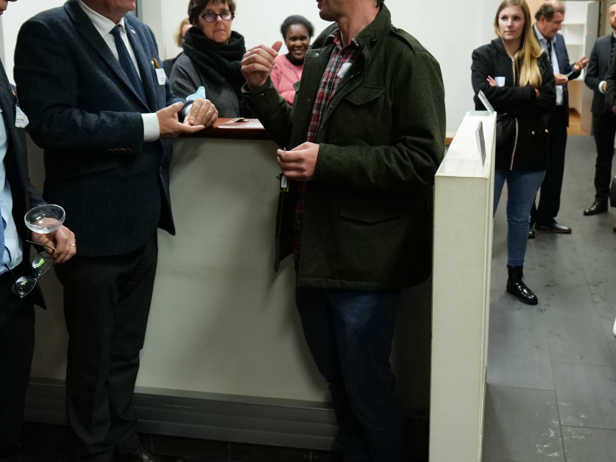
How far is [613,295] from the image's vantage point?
3.79 m

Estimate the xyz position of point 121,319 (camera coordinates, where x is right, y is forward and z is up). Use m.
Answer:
(-0.54, 2.18, -0.25)

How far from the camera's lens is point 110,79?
6.36 ft

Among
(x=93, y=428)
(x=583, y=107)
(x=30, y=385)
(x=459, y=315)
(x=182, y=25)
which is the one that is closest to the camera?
(x=459, y=315)

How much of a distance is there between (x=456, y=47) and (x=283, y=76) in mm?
2149

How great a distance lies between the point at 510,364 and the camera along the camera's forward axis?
3.07 metres

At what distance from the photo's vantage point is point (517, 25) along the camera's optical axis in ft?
11.7

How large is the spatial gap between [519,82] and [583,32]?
446 inches

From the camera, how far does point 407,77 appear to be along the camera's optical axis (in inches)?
66.9

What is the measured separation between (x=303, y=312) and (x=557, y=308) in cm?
213

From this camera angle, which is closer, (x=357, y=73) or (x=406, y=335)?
(x=357, y=73)

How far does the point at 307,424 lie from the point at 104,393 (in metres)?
0.65

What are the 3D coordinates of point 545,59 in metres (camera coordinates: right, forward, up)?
(1.29, 3.77, 0.93)

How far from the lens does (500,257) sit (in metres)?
4.52

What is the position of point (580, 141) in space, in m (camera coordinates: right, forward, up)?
(3.67, 9.34, 1.21)

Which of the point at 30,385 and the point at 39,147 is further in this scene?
the point at 30,385

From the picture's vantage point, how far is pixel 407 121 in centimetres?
170

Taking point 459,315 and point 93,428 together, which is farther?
point 93,428

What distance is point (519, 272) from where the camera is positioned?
3.79 m

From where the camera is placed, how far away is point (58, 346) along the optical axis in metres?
2.59

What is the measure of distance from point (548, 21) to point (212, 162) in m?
3.04

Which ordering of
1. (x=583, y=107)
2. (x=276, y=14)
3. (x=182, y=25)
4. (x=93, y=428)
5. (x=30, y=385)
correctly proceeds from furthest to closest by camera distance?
(x=583, y=107) → (x=276, y=14) → (x=182, y=25) → (x=30, y=385) → (x=93, y=428)

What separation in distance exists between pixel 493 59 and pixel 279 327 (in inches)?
79.5
